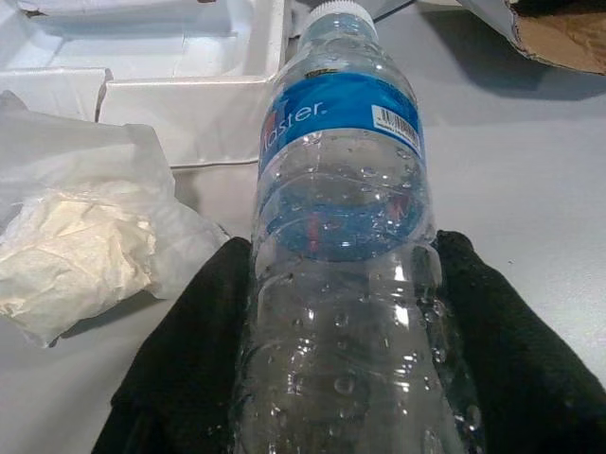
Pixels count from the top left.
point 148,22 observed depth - 19 cm
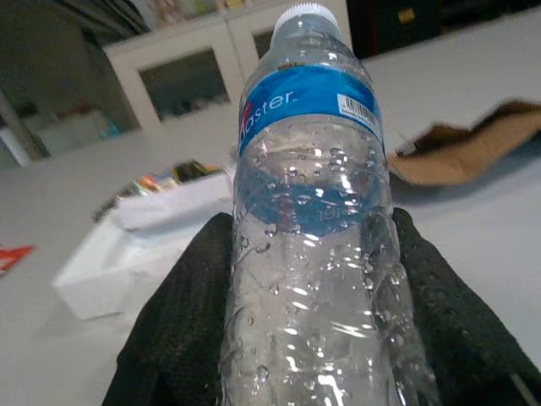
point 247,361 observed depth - 6 cm
